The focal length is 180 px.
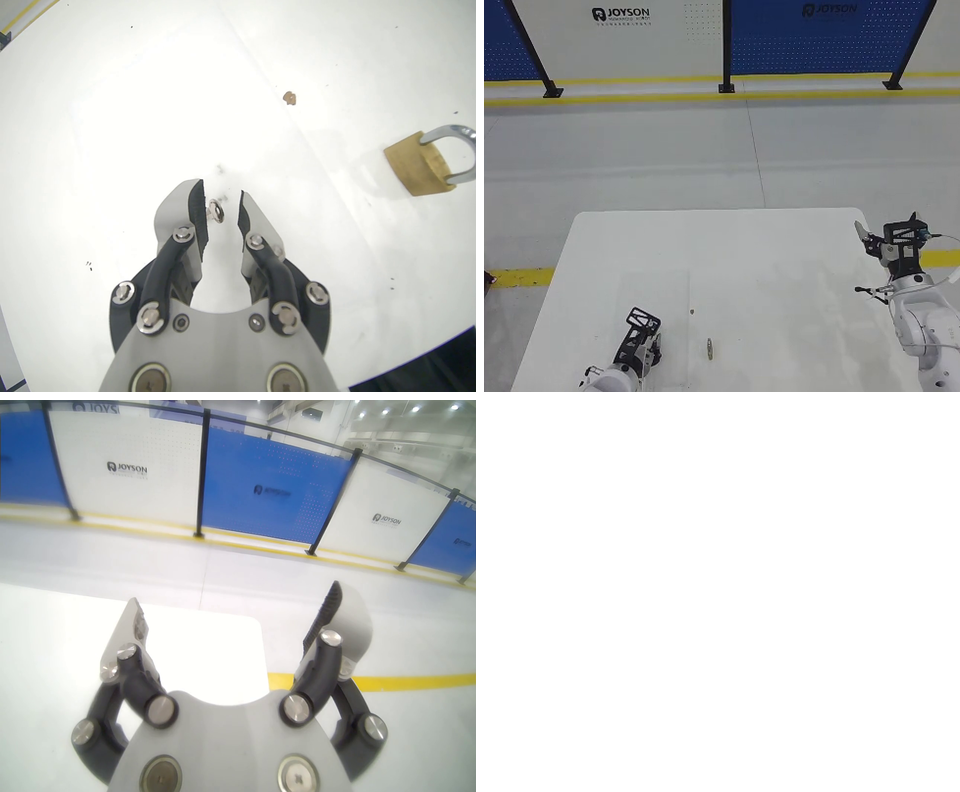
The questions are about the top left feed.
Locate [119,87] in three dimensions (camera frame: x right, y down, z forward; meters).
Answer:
(-0.115, -0.121, 0.187)

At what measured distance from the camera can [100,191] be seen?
6.91 inches

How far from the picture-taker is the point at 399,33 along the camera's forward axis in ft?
0.477

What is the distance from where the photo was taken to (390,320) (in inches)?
4.97

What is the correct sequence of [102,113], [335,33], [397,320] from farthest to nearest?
[102,113] > [335,33] > [397,320]

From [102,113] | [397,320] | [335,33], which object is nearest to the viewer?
[397,320]

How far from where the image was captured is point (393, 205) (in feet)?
0.443

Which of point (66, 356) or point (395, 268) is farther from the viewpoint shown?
point (66, 356)

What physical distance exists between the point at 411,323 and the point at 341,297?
60mm

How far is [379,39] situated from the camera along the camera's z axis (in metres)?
0.148

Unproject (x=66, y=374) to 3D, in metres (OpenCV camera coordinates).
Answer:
(-0.166, 0.186, 0.159)

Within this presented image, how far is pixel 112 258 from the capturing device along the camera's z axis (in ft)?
0.542

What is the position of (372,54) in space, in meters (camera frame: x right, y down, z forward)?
(0.134, -0.131, 0.148)

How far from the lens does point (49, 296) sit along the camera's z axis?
0.173 meters

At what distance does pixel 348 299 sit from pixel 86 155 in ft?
0.911

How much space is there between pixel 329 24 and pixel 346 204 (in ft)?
0.567

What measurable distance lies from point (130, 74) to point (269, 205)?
202 mm

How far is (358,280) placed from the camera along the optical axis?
0.435ft

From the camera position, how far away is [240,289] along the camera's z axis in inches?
5.67

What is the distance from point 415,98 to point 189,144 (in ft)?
0.670

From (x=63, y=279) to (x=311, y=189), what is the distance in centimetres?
25.7

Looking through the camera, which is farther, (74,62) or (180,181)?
(74,62)

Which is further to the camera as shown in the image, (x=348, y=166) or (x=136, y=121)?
(x=136, y=121)
